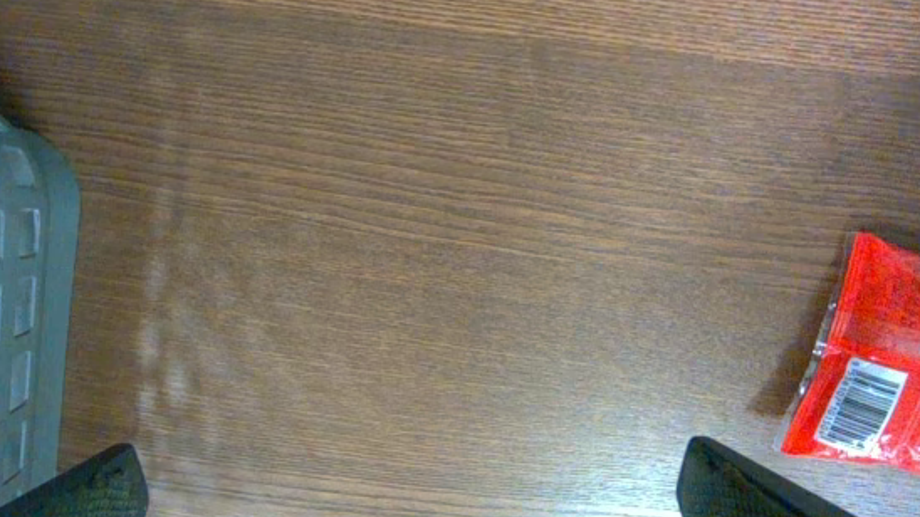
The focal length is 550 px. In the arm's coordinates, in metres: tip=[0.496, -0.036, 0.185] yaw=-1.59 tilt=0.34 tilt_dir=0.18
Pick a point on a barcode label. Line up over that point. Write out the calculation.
Barcode label: at (862, 402)
Where the gripper would land: (440, 296)
Error right in the picture: about 0.202 m
Error up in the picture: about -0.043 m
Picture right, in the arm's axes = (cos(yaw), sin(yaw)) = (cos(-1.59), sin(-1.59)) = (-0.019, -1.000)
Picture up, in the arm's axes = (-sin(yaw), cos(yaw)) = (1.000, -0.019)
Move = error right * picture right + error up * picture up = 0.202 * (-0.019, -1.000) + (-0.043) * (1.000, -0.019) = (-0.047, -0.201) m
Target = tip + move = (0.496, -0.036) + (-0.047, -0.201) = (0.449, -0.237) m
Distance to move = sqrt((-0.047)^2 + (-0.201)^2) = 0.206 m
Already lined up (within 0.02 m)? 0.206 >= 0.02, so no
